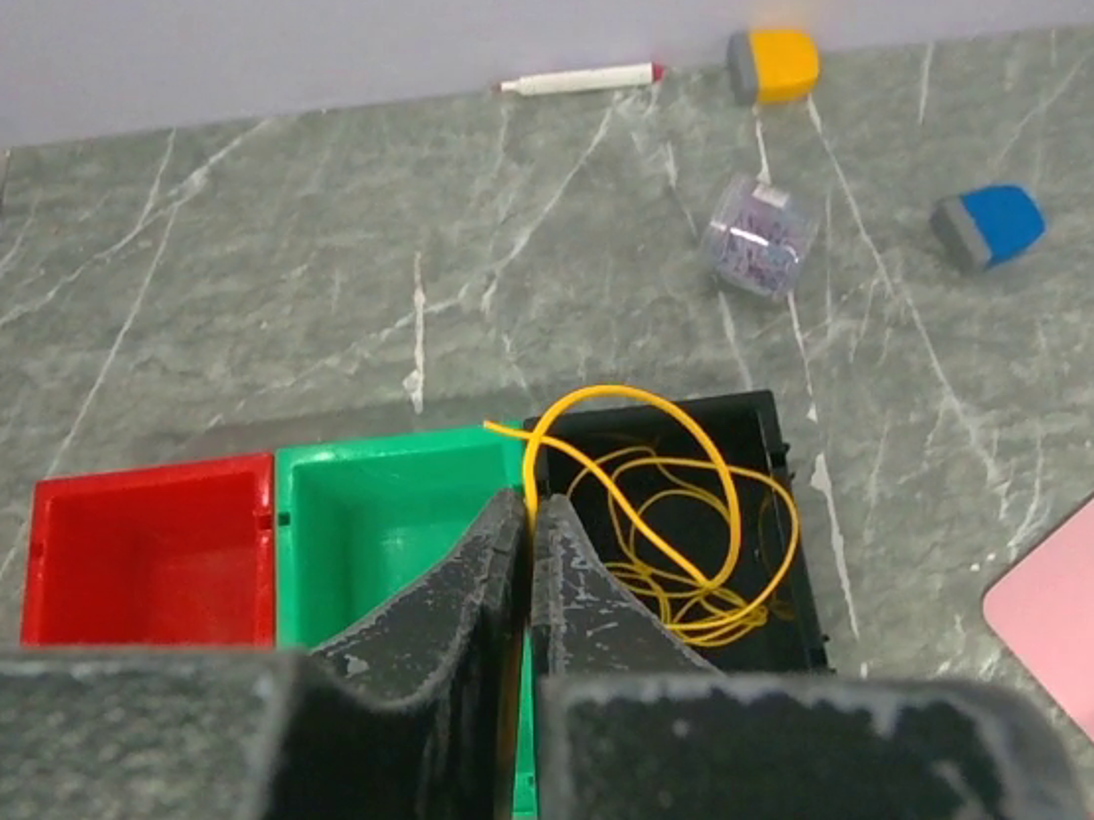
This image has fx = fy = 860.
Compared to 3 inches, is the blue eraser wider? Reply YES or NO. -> NO.
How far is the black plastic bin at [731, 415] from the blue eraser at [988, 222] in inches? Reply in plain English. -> The distance is about 8.6 inches.
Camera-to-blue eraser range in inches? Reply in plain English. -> About 19.4 inches from the camera.
